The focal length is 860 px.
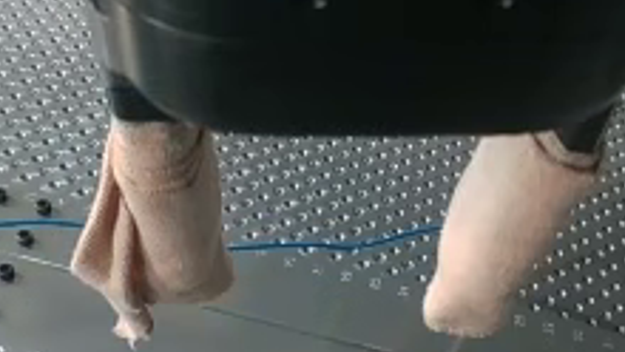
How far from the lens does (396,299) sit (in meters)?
0.572

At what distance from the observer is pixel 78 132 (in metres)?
0.633

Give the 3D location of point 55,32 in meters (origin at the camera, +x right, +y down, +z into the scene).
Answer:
(-0.213, -0.119, 0.717)

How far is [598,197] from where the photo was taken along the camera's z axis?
69.6 cm

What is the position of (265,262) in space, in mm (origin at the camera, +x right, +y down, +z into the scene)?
(-31, 58, 574)

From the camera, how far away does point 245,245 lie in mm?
576

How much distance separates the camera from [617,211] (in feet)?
2.249

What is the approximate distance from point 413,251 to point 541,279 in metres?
0.093

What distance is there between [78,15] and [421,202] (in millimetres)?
336

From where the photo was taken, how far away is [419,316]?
574mm

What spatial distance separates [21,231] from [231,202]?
0.144m

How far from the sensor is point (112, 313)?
51.7 centimetres

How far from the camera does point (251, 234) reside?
0.591 metres

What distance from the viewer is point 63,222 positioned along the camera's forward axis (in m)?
0.560

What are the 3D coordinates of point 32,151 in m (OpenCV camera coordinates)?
(-0.198, -0.017, 0.607)

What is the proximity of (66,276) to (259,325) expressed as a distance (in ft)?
0.406
